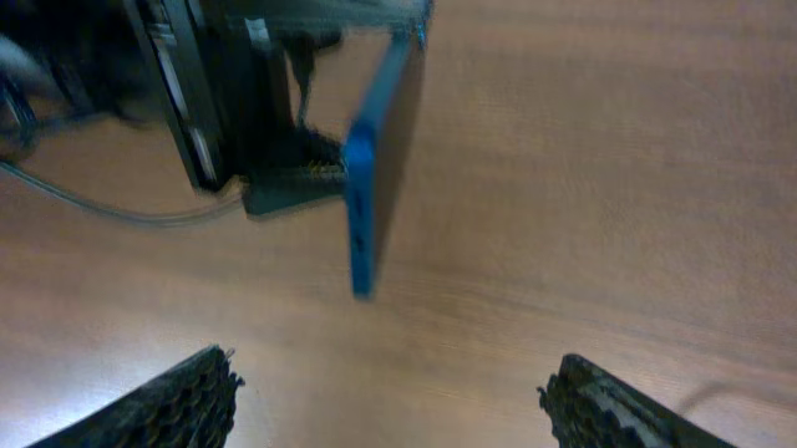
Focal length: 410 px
> In your own frame, how far and which ways do you need to move to touch the phone seen at column 369, row 187 in millimetres? Digits only. Count left and down and forward as positive.
+8, -31, +40
